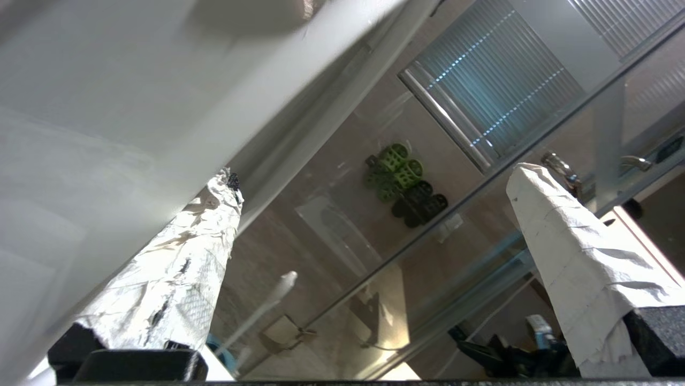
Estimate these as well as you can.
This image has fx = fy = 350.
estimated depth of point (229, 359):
78.4 cm
